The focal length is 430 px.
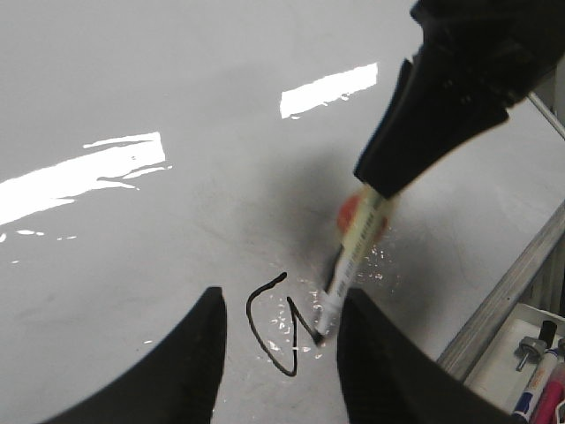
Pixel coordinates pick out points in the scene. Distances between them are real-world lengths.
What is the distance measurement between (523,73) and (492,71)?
0.51 inches

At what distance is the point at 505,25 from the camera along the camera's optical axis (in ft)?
0.608

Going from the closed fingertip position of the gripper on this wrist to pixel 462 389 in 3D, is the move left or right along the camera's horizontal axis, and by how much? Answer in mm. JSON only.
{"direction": "right", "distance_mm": 30}

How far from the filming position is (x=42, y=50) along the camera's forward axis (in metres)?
0.265

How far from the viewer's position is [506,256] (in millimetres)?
395

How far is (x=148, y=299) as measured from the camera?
223 millimetres

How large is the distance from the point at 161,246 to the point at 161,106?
99 millimetres

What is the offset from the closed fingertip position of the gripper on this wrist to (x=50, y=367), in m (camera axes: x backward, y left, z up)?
(-0.073, 0.100, -0.042)

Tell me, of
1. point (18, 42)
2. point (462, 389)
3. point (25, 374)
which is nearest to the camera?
point (462, 389)

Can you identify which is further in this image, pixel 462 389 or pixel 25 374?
pixel 25 374

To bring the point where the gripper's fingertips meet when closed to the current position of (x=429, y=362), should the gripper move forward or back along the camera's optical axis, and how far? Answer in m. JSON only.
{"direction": "back", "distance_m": 0.036}

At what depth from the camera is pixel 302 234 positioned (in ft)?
0.961

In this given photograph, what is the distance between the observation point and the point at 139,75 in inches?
11.47

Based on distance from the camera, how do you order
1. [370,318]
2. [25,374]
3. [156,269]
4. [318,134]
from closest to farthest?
1. [370,318]
2. [25,374]
3. [156,269]
4. [318,134]

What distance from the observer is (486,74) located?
0.203 meters

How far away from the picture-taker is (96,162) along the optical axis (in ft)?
0.805

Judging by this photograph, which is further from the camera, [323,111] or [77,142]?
[323,111]

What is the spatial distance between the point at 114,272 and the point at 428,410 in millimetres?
190

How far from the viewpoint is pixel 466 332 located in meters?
0.321

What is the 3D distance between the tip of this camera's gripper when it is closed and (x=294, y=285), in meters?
0.156

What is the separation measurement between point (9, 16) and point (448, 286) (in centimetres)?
35.1

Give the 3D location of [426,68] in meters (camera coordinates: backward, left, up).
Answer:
(-0.213, -0.070, 0.061)

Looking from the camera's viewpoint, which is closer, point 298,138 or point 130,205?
point 130,205

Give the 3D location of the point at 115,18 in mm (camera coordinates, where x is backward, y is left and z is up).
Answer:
(-306, 117, 122)

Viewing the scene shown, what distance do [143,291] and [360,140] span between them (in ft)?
0.742

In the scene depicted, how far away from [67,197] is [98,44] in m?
0.116

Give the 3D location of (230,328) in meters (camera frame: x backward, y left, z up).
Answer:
(-0.237, 0.028, -0.073)
